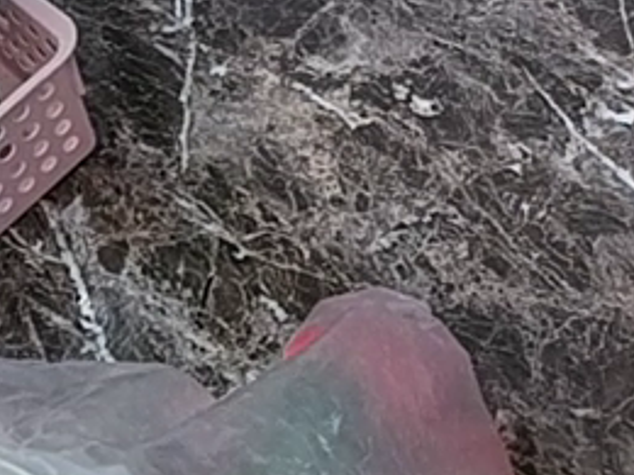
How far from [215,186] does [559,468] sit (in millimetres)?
208

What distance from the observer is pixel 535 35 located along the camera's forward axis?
441 mm

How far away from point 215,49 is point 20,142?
131 mm

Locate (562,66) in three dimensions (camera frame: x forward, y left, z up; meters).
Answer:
(0.433, -0.134, 0.089)

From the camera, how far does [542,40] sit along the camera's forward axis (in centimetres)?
44.0

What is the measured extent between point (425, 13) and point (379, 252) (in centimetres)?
14.6

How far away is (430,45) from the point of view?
439mm

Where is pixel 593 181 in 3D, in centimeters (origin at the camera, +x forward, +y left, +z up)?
(40.2, -13.8, 2.6)

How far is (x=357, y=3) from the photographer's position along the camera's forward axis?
453 millimetres

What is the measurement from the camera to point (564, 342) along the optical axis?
36.7cm

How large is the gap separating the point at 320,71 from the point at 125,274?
0.147 meters

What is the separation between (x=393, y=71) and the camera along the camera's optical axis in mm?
432

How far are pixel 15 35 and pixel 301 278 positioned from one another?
18.4 cm

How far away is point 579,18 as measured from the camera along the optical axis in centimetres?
44.7

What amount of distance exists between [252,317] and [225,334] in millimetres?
14

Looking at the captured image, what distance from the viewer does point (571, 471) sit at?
0.343 metres

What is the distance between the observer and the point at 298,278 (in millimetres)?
382

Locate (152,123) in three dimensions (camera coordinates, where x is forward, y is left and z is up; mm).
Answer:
(420, 84, 59)
